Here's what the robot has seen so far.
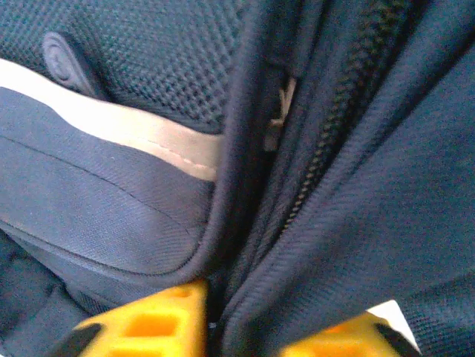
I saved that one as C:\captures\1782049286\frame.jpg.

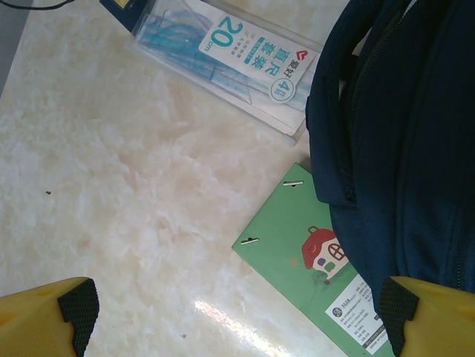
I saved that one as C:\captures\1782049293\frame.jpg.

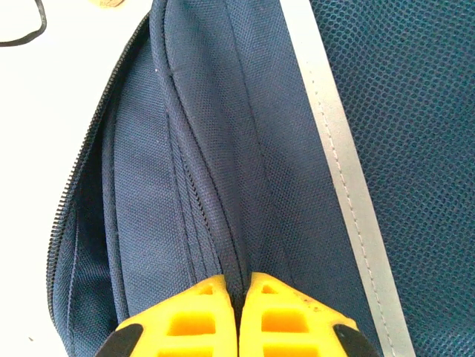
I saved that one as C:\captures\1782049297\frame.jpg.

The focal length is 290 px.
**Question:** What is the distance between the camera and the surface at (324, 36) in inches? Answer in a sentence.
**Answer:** The distance from the camera to the surface at (324, 36) comes out to 4.3 inches.

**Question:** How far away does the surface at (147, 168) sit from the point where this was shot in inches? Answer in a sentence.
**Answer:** Looking through the camera, the surface at (147, 168) is about 4.5 inches away.

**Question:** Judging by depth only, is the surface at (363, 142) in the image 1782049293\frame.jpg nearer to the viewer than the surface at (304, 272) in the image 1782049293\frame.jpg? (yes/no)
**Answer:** Yes.

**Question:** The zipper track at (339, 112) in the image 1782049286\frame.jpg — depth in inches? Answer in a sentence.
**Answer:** In camera coordinates, the zipper track at (339, 112) in the image 1782049286\frame.jpg has a depth of 2.6 inches.

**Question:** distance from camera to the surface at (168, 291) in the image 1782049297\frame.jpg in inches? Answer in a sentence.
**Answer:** Relative to the camera, the surface at (168, 291) in the image 1782049297\frame.jpg sits at a depth of 4.2 inches.

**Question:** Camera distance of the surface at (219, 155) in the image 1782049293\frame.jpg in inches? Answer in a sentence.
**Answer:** The surface at (219, 155) in the image 1782049293\frame.jpg appears at a camera distance of 11.2 inches.

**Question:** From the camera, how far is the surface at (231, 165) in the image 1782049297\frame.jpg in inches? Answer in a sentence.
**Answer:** The picture puts the surface at (231, 165) in the image 1782049297\frame.jpg at a depth of 3.9 inches.

